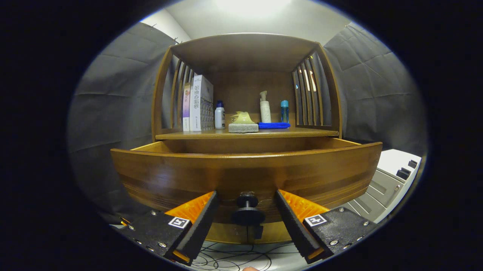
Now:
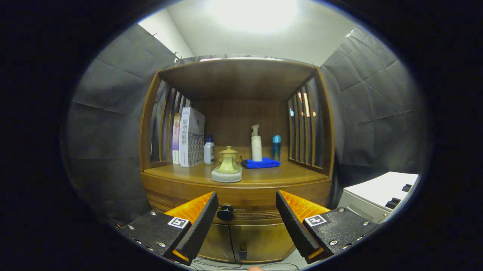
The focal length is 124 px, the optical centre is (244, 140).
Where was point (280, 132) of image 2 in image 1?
[287, 99]
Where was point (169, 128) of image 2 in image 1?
[179, 98]
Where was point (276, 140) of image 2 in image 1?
[284, 104]
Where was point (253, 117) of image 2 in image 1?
[260, 87]
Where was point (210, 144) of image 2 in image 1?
[221, 109]
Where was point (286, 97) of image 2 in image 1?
[291, 69]
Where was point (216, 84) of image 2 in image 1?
[224, 56]
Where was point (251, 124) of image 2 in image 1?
[259, 91]
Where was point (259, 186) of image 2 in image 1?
[275, 136]
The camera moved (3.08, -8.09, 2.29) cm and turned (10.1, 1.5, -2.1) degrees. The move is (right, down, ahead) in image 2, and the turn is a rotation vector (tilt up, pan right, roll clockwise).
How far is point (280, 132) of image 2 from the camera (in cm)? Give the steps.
In image 1: (287, 99)
Lens distortion: too large to triangulate
Depth ~ 62.8 cm
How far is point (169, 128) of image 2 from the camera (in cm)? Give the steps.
In image 1: (179, 98)
Lens distortion: too large to triangulate
Depth ~ 42.5 cm
